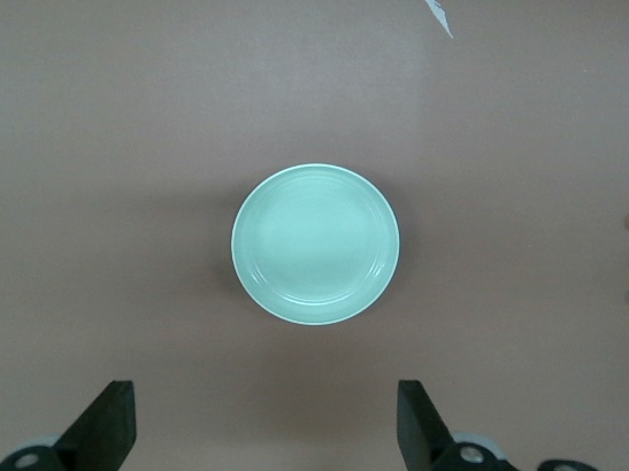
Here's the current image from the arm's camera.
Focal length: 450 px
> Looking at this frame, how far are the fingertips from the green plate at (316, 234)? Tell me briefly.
The green plate at (316, 234) is located 383 millimetres from the end effector's fingertips.
